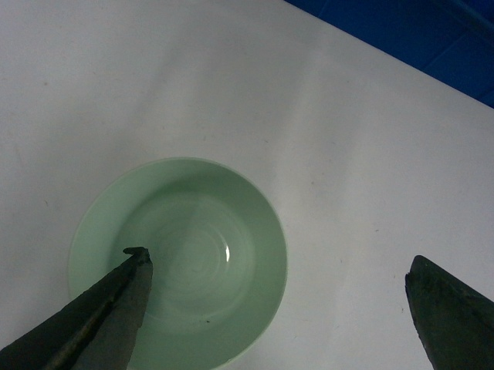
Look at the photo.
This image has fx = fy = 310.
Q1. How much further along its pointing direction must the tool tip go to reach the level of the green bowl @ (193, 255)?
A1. Approximately 8.0 cm.

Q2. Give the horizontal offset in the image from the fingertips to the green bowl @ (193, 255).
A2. 4.9 cm to the left or so.

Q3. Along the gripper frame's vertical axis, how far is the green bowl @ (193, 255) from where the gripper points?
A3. It's 7.0 cm down in the gripper's frame.

